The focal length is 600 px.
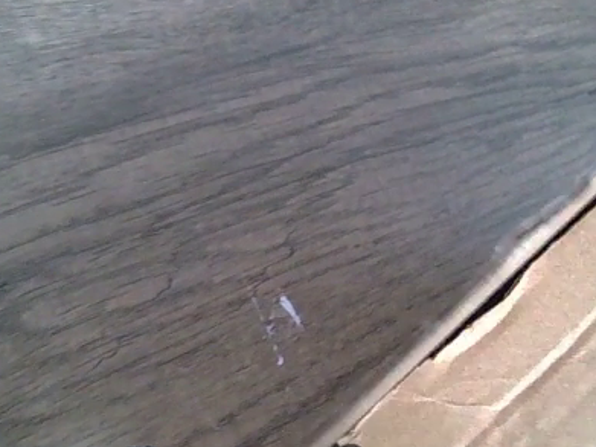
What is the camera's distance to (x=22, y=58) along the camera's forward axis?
191 millimetres

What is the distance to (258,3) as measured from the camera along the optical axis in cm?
23.6

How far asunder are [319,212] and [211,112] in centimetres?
5.3

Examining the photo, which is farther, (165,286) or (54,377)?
(165,286)

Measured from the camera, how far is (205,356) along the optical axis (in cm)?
18.7

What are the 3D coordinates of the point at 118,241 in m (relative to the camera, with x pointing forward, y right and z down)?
(0.186, -0.058, 0.006)

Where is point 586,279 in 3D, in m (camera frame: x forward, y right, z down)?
(0.260, 0.120, 0.024)

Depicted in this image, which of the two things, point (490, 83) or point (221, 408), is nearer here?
point (221, 408)

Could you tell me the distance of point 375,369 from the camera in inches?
8.27

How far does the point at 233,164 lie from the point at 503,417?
135mm

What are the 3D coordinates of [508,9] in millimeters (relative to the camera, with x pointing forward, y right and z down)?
(292, 96, -98)

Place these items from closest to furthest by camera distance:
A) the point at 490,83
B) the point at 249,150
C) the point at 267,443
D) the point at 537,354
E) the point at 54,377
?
the point at 54,377 → the point at 267,443 → the point at 249,150 → the point at 537,354 → the point at 490,83

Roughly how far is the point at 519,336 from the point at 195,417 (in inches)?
5.16

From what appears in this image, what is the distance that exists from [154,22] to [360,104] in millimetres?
84

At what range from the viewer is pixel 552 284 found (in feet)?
0.827

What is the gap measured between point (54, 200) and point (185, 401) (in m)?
0.075

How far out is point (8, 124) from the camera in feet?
0.600

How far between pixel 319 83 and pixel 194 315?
0.341ft

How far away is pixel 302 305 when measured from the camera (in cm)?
20.6

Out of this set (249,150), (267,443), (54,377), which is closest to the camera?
(54,377)

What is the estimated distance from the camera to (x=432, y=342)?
0.730ft

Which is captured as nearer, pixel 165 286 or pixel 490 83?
pixel 165 286

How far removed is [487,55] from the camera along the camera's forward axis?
0.909 feet
